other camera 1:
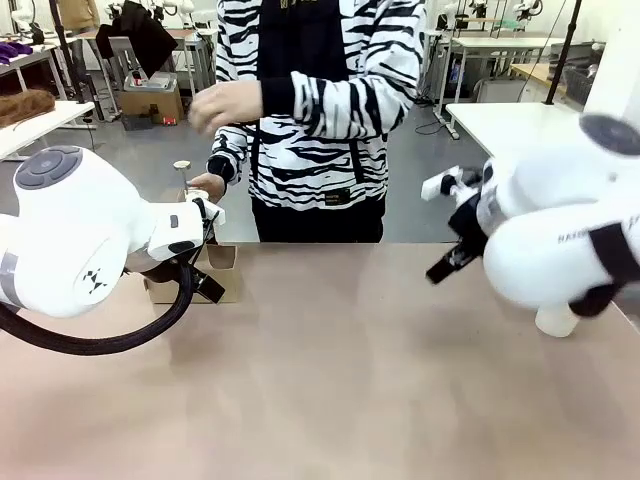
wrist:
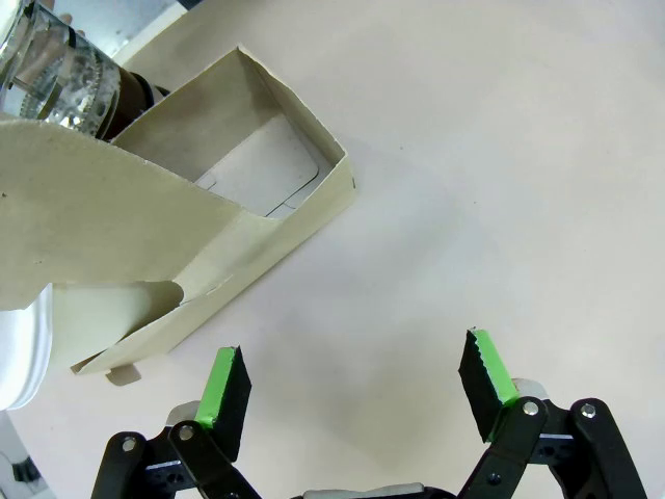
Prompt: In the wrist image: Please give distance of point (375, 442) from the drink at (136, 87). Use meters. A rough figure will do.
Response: 0.29 m

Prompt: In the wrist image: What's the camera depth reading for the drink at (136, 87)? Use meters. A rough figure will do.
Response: 0.21 m

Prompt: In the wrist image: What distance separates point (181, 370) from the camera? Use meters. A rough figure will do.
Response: 0.25 m

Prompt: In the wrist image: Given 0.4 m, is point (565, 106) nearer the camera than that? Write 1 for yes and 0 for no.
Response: 1

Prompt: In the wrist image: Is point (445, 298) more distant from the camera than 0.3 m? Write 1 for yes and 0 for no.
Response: 0

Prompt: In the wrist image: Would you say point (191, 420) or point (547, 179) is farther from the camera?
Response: point (547, 179)

